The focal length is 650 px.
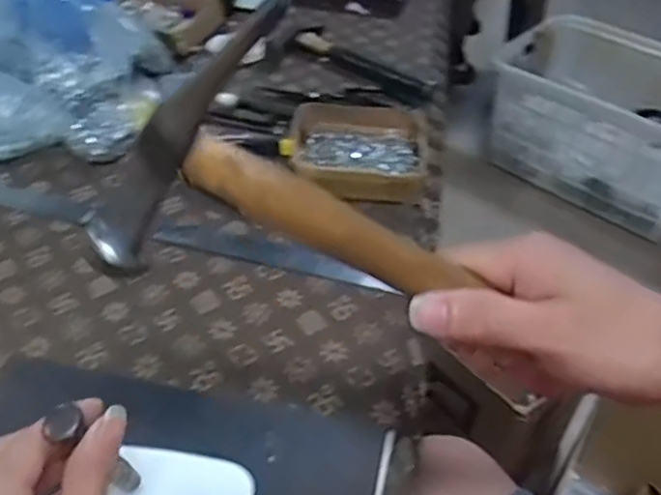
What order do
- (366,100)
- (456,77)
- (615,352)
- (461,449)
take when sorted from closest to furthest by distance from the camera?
(615,352)
(461,449)
(366,100)
(456,77)

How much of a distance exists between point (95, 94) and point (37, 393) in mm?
379

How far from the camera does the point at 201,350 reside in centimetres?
51.5

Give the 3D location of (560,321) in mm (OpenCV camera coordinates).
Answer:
(99, 32, 279)

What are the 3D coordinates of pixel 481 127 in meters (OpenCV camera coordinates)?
(0.430, -0.342, 1.842)

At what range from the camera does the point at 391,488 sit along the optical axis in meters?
0.437

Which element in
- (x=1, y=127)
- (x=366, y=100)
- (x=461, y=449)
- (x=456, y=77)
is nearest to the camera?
(x=461, y=449)

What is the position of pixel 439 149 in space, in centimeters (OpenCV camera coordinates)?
(12.3, -11.1, 73.2)

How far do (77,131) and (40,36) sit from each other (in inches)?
5.20

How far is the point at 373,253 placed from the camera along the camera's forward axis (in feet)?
0.935

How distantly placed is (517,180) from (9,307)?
1.581m

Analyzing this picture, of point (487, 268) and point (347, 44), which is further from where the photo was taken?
point (347, 44)

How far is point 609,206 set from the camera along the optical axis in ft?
5.682

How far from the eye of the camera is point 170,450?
0.436 metres

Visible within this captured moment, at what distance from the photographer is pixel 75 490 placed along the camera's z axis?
0.320 metres

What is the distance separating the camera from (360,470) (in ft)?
1.427

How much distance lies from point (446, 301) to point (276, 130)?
1.601ft

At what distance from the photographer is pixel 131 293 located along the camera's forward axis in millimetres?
558

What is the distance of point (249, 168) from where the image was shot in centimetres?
26.6

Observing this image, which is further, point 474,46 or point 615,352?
point 474,46

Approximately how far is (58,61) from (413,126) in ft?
1.349

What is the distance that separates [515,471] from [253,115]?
0.831 meters

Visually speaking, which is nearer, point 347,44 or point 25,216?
point 25,216
